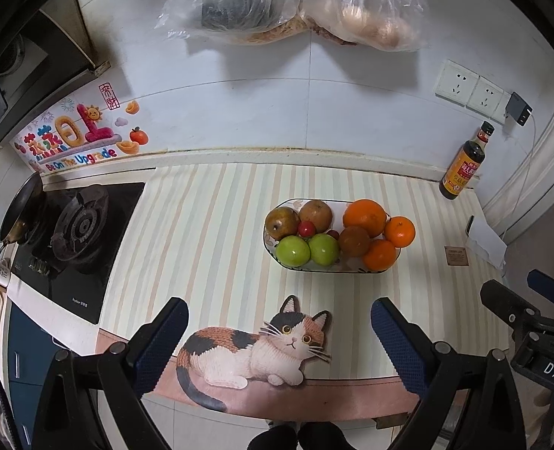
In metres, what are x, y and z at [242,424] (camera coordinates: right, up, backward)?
(-0.174, -0.976, -0.802)

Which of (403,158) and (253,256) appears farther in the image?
(403,158)

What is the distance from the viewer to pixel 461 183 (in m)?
0.43

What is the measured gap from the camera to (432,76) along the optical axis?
0.30 metres

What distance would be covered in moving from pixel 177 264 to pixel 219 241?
10.1cm

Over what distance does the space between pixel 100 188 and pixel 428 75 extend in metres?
0.83

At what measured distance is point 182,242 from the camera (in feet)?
1.51

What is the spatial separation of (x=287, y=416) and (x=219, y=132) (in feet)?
1.96

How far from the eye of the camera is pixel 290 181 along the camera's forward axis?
1.743 ft

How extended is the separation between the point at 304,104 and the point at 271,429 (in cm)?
119.6

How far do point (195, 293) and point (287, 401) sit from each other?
262 millimetres

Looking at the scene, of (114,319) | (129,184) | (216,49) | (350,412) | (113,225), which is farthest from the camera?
(129,184)

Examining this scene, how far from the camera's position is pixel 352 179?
20.84 inches

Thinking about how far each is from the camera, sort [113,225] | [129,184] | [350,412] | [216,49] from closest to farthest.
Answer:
[350,412]
[216,49]
[113,225]
[129,184]

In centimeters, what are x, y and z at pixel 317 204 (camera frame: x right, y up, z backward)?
(7.3, 3.8, -41.4)

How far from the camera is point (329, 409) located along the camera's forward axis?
28.5 cm

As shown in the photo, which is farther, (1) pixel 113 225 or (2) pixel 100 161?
(2) pixel 100 161

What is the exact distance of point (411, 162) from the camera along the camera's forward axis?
50.4cm

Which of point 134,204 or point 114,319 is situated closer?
point 114,319

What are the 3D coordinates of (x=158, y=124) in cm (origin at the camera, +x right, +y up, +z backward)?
(-29.2, 25.0, -47.2)

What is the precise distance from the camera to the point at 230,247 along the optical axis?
17.78 inches

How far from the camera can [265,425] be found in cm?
79.9

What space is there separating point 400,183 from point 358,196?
0.13 metres
